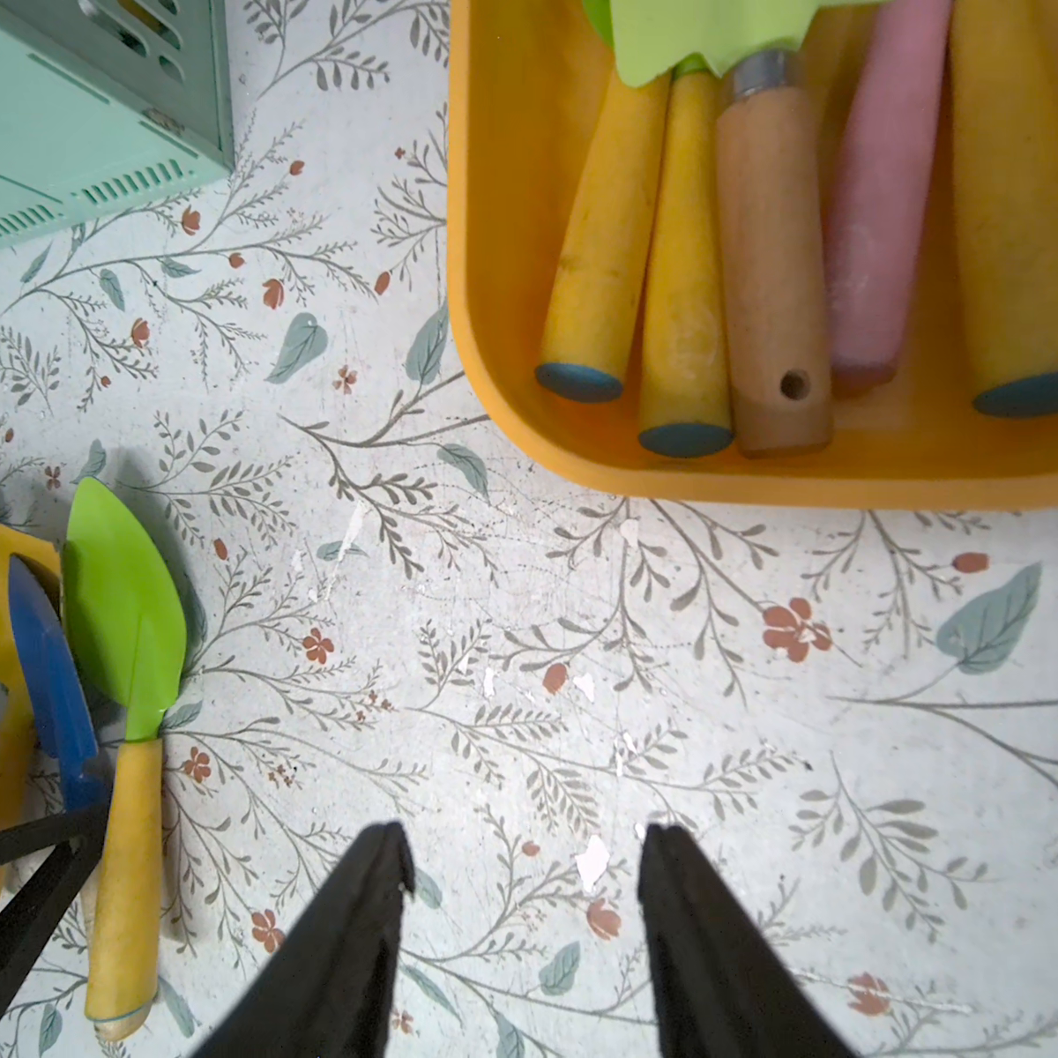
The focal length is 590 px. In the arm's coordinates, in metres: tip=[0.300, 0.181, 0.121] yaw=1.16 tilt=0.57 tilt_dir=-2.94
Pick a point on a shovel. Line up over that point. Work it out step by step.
Shovel: at (122, 607)
Spot straight below the gripper: (646, 678)
Gap right in the picture ≈ -0.232 m
Gap up in the picture ≈ 0.010 m
Picture right, in the arm's axes = (cos(yaw), sin(yaw)) = (cos(1.16), sin(1.16)) = (0.399, 0.917)
Picture up, in the arm's axes = (-sin(yaw), cos(yaw)) = (-0.917, 0.399)
Move = gap right · picture right + gap up · picture up = -0.232 · (0.399, 0.917) + 0.010 · (-0.917, 0.399) = (-0.102, -0.209) m
Target = tip + move = (0.300, 0.181) + (-0.102, -0.209) = (0.198, -0.028) m
Length of the move = √((-0.102)² + (-0.209)²) = 0.233 m
Lined up to begin with (within 0.02 m)? 0.233 ≥ 0.02, so no
